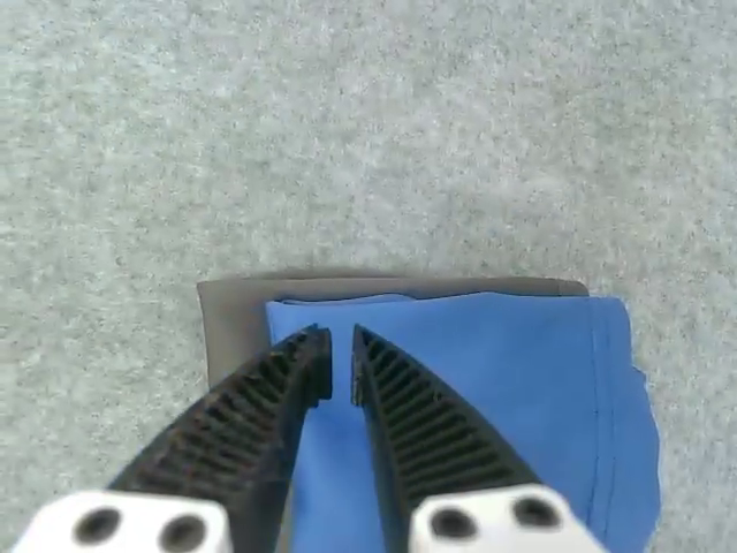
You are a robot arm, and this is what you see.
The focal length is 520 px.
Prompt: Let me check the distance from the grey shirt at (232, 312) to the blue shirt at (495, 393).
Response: 11.6 centimetres.

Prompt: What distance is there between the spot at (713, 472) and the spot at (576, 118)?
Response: 20.0 centimetres.

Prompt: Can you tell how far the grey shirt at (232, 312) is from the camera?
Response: 23.1 centimetres.

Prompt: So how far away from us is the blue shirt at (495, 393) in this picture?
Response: 20.4 centimetres.

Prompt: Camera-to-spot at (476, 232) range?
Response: 26.1 centimetres.

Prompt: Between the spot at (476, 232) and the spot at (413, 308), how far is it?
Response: 7.3 centimetres.

